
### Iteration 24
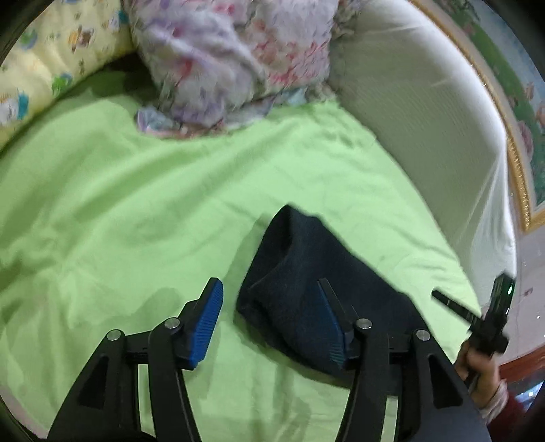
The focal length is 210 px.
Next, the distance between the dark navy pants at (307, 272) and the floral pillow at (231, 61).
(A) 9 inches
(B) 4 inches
A
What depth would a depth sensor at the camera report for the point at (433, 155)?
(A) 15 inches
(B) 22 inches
A
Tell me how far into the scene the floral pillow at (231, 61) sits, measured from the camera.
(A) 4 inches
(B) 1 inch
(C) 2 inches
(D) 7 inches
D
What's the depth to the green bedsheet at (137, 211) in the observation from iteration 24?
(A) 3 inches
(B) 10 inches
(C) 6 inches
C

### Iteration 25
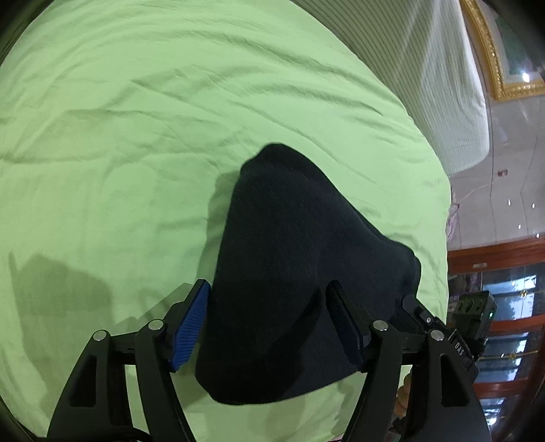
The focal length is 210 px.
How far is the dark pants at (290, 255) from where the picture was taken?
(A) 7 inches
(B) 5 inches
B
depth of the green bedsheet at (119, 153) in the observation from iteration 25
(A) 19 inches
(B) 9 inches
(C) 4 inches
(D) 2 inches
C
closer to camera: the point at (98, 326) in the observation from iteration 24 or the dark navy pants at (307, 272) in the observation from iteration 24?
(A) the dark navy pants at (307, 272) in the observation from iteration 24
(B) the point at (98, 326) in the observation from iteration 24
B
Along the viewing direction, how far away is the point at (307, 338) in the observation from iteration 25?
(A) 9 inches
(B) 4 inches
B
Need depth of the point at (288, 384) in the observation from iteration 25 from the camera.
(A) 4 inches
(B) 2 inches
A
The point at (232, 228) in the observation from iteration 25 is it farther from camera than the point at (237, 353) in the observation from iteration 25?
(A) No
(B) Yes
B
